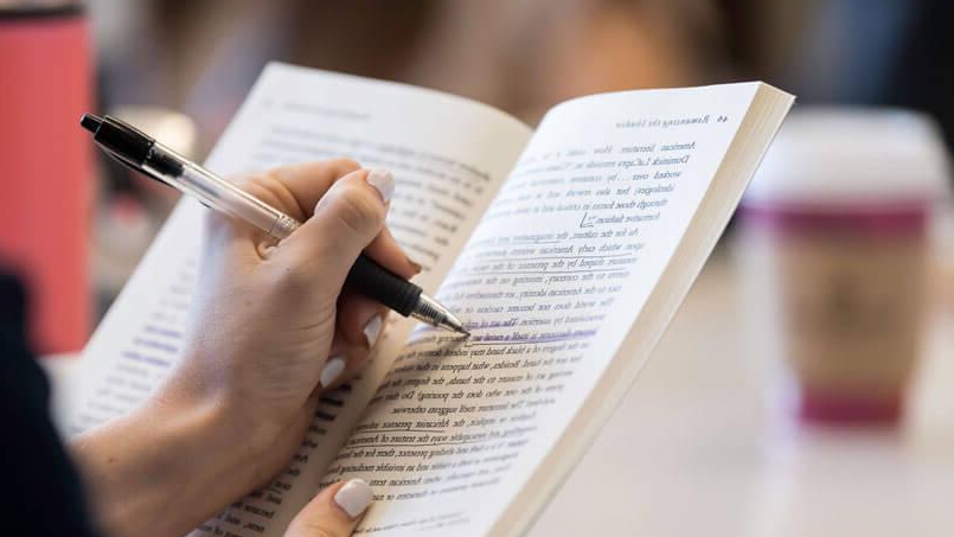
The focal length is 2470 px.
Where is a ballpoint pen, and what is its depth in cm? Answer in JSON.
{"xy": [256, 213], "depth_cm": 80.2}
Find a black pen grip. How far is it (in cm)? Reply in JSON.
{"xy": [383, 285], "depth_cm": 79.3}
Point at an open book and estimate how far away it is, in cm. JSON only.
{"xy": [499, 266], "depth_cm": 79.4}
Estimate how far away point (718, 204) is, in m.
0.738
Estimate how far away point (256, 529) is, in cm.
78.7
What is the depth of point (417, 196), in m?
0.848
